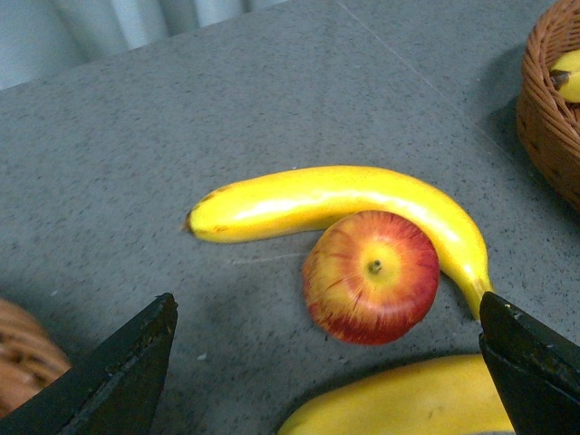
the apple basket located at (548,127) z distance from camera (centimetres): 22.4
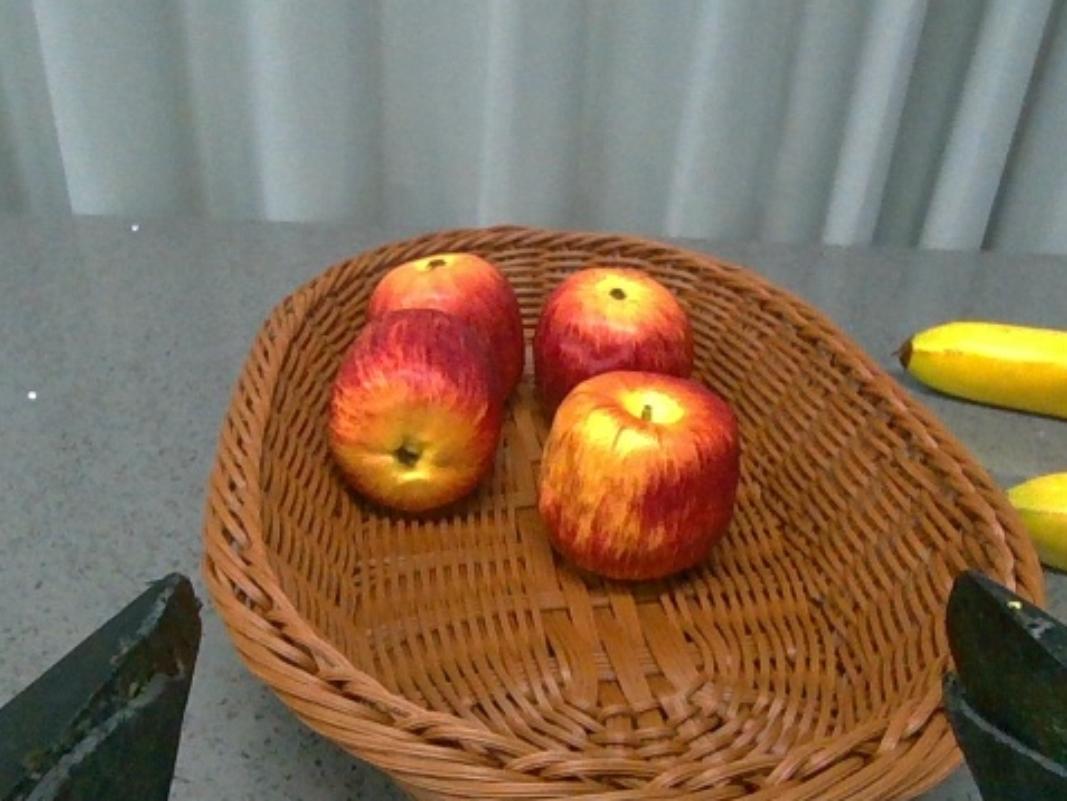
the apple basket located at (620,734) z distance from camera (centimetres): 25.5
